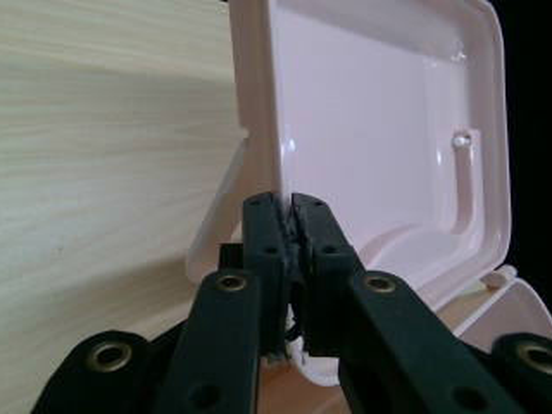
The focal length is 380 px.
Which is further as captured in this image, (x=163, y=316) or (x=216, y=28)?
(x=216, y=28)

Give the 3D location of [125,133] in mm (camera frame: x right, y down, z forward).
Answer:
(-109, -53, 262)

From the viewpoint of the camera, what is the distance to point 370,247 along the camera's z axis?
21.5 cm

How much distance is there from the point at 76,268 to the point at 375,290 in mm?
187

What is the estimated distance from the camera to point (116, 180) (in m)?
0.242

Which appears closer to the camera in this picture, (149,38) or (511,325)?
(511,325)

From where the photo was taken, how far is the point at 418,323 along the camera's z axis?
0.063m

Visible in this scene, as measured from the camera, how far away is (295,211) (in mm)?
112

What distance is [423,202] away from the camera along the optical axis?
0.253m

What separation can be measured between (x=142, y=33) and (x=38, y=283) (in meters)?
0.231

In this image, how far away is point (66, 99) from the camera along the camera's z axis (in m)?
0.244

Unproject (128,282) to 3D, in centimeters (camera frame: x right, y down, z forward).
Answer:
(-8.9, 4.5, 21.9)

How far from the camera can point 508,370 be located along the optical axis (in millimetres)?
59

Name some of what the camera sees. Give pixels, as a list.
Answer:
- lid [385, 111]

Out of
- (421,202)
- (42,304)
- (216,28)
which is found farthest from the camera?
(216,28)

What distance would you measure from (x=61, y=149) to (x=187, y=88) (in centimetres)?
13.0

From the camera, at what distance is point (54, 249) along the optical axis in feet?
0.658

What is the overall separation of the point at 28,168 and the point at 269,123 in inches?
6.43
